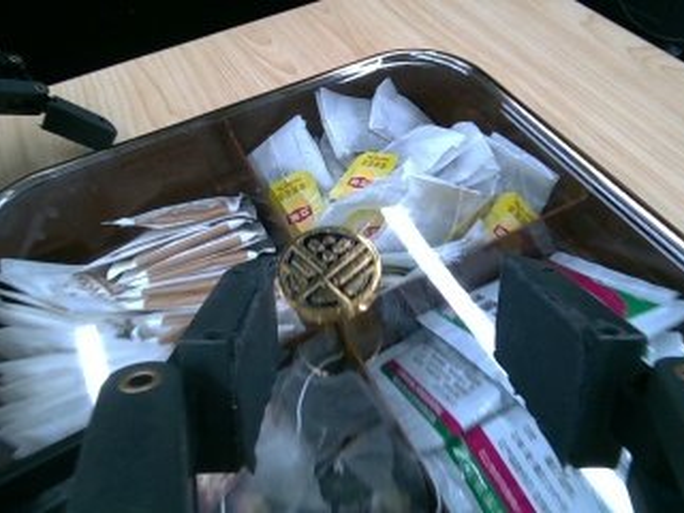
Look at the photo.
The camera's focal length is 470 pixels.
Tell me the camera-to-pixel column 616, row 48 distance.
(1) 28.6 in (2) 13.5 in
2
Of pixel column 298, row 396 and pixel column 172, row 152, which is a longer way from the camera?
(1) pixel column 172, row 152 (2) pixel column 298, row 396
1
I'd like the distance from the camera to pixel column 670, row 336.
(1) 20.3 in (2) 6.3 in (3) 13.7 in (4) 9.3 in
2
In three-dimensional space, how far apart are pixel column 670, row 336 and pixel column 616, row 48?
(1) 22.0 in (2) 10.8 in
2
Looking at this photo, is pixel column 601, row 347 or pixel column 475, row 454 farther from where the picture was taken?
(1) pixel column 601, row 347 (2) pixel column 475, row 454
2
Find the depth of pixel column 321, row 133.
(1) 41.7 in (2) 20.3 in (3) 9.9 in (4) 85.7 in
3
